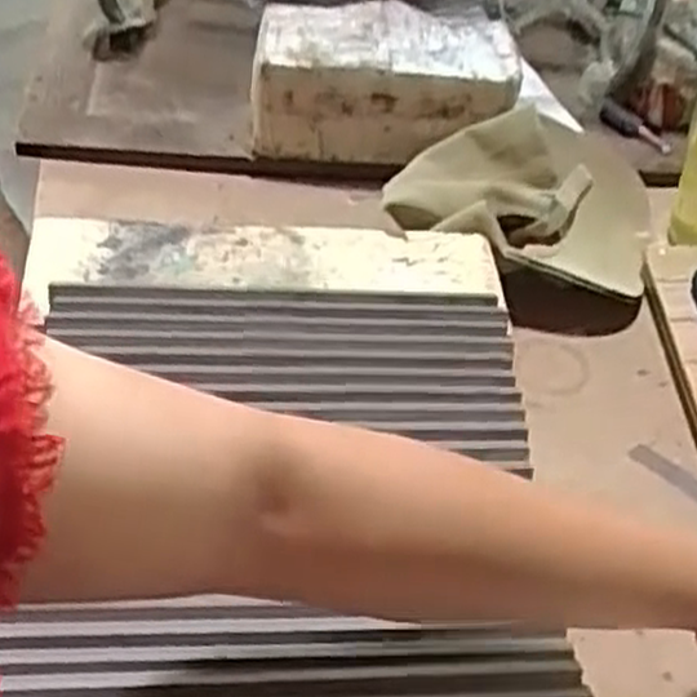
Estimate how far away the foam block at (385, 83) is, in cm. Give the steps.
Endpoints: (251, 81), (521, 81)
Actual span: about 23.0 cm
Span in the image = 521 - 251 = 270 px
Focal length: about 1010 px
Depth = focal length * actual span / span in the image = 1010 * 23.0 / 270 = 86.0 cm
